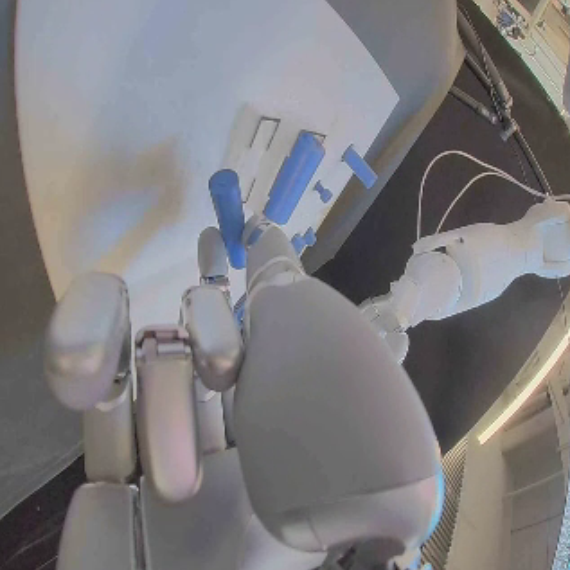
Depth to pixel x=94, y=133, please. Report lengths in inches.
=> 2.8 inches.
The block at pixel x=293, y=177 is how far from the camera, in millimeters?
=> 171 millimeters.
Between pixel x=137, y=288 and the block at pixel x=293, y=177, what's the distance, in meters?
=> 0.131 meters.
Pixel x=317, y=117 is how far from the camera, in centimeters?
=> 18.4 centimeters.
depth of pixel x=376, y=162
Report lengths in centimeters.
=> 43.3 centimeters.
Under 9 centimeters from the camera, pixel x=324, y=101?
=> No.
